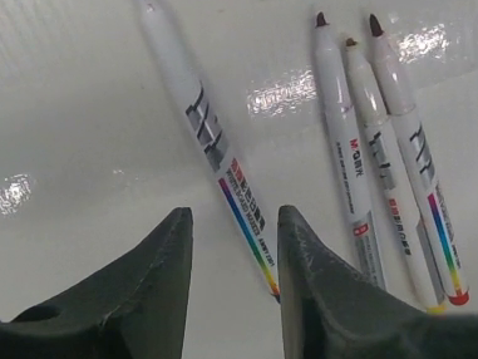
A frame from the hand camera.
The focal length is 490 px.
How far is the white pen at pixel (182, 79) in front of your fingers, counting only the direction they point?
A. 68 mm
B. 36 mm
B
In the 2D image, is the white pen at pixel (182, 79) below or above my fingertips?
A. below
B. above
B
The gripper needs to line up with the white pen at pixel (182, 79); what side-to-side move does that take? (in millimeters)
17 mm left
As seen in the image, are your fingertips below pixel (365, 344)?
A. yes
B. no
B
